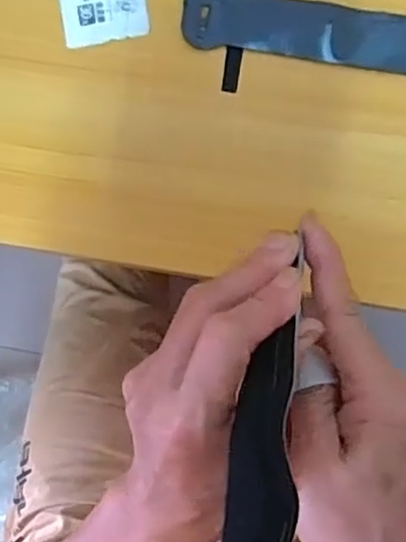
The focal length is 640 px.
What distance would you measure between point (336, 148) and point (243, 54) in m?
0.075

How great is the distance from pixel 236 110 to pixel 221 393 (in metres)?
0.207

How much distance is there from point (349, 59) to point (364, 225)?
0.311 feet

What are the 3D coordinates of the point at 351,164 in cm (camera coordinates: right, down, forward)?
(8.1, -5.8, 36.9)

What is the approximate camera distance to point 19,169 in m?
0.362

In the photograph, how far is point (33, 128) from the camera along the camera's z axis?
36.5 centimetres

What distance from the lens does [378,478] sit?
0.786 ft

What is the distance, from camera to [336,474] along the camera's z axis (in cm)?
24.0

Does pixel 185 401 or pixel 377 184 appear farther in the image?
pixel 377 184

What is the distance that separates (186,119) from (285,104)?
0.057 meters

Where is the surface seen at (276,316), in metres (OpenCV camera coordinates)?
(0.025, 0.016, 0.229)

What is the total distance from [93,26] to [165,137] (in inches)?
3.13

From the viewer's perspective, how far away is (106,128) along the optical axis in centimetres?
36.9

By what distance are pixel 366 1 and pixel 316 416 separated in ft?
0.805

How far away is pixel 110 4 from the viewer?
0.383m

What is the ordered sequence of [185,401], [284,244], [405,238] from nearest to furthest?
[185,401]
[284,244]
[405,238]

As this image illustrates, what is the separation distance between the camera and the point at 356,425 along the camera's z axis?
247mm

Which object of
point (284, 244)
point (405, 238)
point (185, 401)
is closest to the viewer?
point (185, 401)

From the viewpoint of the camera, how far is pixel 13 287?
2.840ft

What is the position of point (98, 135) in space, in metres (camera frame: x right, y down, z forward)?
(-0.060, -0.076, 0.368)

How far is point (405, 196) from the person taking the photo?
0.363 metres

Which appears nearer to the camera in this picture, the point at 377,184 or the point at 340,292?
the point at 340,292
